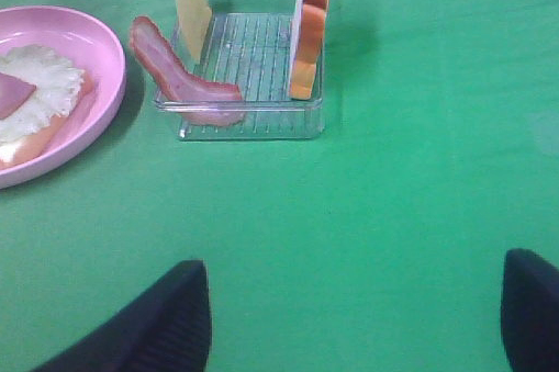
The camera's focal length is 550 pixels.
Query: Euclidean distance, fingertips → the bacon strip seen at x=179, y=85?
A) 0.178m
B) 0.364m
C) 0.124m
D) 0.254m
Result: B
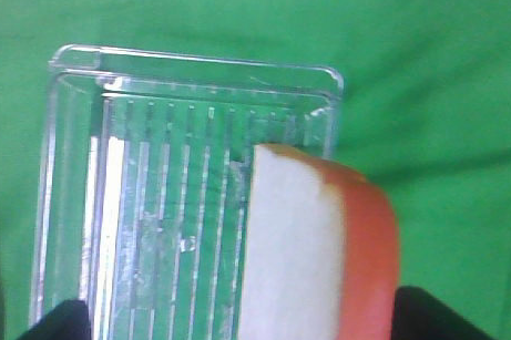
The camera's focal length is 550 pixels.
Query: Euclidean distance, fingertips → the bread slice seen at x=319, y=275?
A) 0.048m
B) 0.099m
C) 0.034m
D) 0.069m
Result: D
